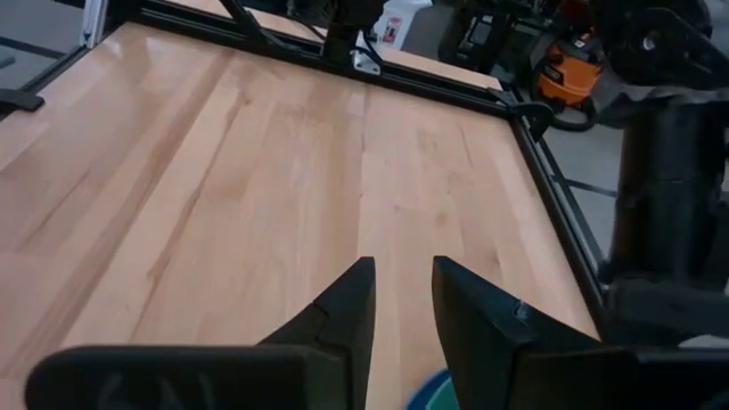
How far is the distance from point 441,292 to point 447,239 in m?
0.39

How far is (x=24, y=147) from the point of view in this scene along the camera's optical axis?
1.286 ft

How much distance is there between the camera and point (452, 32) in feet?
9.00

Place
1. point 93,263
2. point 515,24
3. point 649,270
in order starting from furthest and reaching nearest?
point 515,24, point 93,263, point 649,270

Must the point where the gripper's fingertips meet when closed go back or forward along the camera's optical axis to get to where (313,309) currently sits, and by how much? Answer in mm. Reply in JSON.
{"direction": "back", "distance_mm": 37}

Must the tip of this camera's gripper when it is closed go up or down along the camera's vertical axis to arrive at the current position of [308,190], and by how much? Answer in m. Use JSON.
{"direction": "up", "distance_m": 0.039}

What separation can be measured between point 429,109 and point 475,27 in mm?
2278

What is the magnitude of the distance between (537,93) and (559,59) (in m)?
0.29

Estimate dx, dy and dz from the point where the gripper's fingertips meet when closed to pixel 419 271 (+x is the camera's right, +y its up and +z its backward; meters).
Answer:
(0.051, -0.056, -0.317)

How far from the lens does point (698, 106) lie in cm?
23.3

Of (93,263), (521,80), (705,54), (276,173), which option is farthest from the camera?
(521,80)

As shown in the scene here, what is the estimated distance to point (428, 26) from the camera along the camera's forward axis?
2.79 m

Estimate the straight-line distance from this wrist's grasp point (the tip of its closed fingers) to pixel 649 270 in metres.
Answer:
0.22

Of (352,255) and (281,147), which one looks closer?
(352,255)

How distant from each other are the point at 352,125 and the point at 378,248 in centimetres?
23.5

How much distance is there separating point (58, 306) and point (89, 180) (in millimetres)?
145

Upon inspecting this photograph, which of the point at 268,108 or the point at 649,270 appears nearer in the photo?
the point at 649,270

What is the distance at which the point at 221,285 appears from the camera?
351 mm

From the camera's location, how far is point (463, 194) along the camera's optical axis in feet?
1.79

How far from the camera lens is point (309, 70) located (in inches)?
26.04

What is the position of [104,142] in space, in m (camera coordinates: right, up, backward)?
(-0.304, 0.075, -0.425)

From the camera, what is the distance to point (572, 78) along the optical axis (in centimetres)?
280.7

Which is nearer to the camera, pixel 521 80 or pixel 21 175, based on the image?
pixel 21 175

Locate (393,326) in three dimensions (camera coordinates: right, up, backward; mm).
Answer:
(28, -120, -372)

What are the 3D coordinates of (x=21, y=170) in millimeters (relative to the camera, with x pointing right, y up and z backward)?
(-352, 38, -374)

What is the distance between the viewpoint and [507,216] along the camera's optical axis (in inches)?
21.18

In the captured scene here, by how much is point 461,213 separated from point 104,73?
0.53 m
